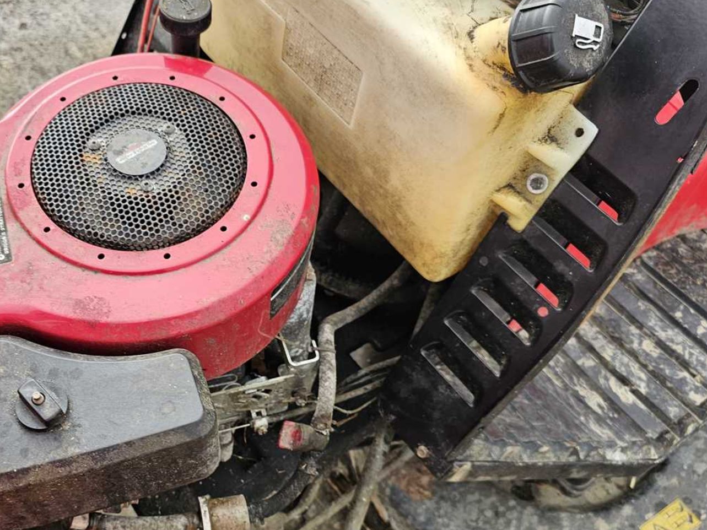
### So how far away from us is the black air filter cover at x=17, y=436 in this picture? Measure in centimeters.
~73.8 centimeters

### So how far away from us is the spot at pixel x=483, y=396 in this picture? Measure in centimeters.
~96.0 centimeters

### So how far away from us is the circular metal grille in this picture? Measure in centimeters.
~82.1 centimeters

